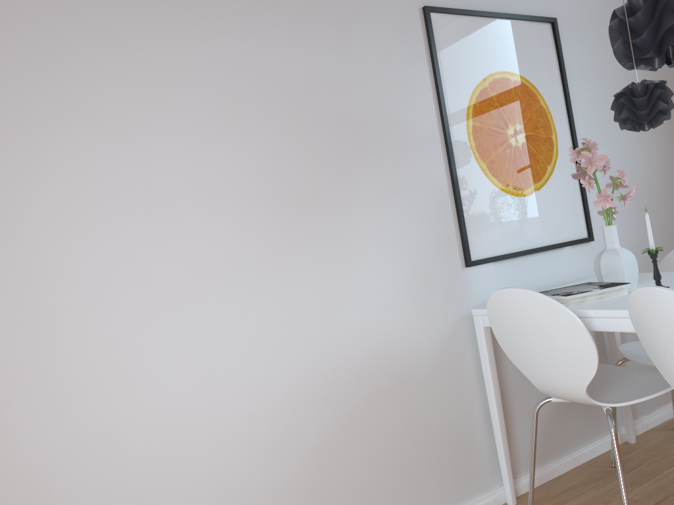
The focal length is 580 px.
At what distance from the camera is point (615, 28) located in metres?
1.94

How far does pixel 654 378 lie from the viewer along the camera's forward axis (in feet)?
6.71

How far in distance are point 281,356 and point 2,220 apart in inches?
35.4

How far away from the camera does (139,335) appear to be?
1676 millimetres

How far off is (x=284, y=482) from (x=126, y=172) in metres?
1.08

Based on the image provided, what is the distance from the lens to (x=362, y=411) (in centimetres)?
202

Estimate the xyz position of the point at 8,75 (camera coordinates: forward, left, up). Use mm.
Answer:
(1570, 838, 460)

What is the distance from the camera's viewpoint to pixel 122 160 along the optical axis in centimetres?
170

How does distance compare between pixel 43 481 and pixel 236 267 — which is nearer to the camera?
pixel 43 481

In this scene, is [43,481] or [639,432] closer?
[43,481]

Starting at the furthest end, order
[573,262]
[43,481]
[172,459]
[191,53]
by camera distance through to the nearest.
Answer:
1. [573,262]
2. [191,53]
3. [172,459]
4. [43,481]

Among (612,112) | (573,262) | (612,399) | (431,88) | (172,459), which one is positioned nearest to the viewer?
(172,459)

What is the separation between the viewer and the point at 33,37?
5.28 ft

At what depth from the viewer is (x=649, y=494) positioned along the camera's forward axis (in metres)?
2.17

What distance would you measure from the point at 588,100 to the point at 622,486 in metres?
1.79

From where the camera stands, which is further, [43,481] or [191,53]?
[191,53]

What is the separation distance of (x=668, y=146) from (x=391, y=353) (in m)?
2.09

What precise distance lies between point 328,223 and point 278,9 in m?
0.75

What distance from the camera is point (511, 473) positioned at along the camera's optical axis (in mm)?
2252

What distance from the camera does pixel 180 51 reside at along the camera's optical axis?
1815 millimetres

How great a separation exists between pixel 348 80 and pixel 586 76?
1.39 meters

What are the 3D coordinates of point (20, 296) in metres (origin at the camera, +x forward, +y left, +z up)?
(1.54, 0.79, -0.13)

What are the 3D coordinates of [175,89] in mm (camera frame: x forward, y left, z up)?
(1795, 444, 481)
